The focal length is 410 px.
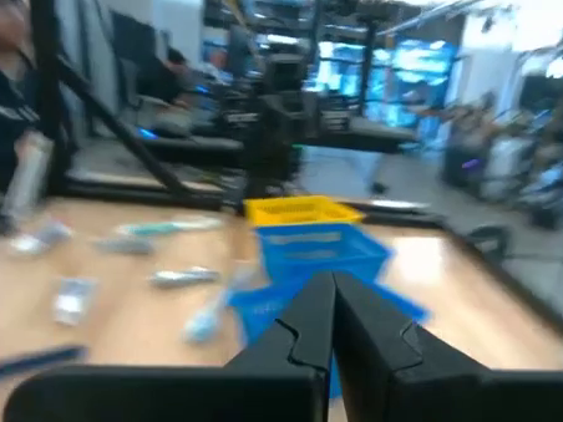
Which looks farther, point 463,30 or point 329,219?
point 463,30

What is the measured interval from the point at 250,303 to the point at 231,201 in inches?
15.38

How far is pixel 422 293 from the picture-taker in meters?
0.528

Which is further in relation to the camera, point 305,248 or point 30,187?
point 30,187

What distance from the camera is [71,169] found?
0.742 meters

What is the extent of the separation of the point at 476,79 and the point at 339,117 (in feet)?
12.595

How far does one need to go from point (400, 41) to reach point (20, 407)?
4.441m

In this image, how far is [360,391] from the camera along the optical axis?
0.071 meters

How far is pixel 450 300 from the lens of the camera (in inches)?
20.34

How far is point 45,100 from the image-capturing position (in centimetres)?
67.0

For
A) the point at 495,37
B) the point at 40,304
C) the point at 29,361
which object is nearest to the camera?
the point at 29,361

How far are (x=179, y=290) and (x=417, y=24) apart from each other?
13.752 feet

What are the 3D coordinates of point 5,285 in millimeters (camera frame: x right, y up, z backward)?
(-295, -80, -441)

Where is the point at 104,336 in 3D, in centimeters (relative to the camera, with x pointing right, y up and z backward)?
(-16.3, -11.6, -37.7)

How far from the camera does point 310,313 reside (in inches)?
3.03

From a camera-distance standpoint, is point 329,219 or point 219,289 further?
point 329,219

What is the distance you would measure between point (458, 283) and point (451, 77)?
3.994m

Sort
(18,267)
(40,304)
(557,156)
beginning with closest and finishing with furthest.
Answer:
1. (40,304)
2. (18,267)
3. (557,156)

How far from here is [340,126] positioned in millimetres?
614

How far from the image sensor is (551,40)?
3408 millimetres

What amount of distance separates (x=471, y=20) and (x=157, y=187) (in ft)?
13.473

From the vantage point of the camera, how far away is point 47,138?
690 mm

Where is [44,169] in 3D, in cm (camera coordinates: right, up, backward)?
(-39.2, 6.8, -68.3)
